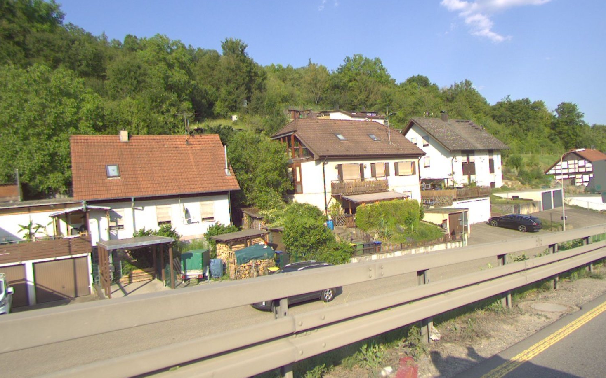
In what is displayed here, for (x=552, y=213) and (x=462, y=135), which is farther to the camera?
(x=462, y=135)

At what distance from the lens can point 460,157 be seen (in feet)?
178

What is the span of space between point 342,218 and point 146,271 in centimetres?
1561

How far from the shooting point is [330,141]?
115ft

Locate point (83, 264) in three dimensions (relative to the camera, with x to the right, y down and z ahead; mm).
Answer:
(-12643, 4162, 23334)

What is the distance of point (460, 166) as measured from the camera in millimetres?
54105

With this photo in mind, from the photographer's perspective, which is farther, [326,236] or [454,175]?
[454,175]

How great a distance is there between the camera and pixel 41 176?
31663mm

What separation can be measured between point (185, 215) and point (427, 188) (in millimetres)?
29795

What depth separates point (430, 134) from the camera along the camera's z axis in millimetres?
55707

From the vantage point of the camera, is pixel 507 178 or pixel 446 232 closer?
pixel 446 232

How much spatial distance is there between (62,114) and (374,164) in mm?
25894

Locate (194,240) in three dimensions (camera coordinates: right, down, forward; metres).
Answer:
(-6.78, 3.09, 25.57)

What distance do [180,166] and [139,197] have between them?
3.76m

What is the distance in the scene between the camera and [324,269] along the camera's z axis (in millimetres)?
19220

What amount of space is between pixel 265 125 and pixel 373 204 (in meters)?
38.5

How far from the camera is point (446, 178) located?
53.9 m

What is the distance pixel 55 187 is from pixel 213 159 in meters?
12.7

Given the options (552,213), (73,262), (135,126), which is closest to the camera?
(73,262)

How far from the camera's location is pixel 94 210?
25797 millimetres

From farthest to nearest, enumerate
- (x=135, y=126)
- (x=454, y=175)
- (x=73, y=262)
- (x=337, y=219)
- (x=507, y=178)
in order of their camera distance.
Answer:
(x=507, y=178) → (x=454, y=175) → (x=135, y=126) → (x=337, y=219) → (x=73, y=262)

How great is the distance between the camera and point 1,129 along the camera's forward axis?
31.4 m

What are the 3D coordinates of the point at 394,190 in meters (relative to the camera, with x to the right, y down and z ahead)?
(8.36, 0.10, 37.57)
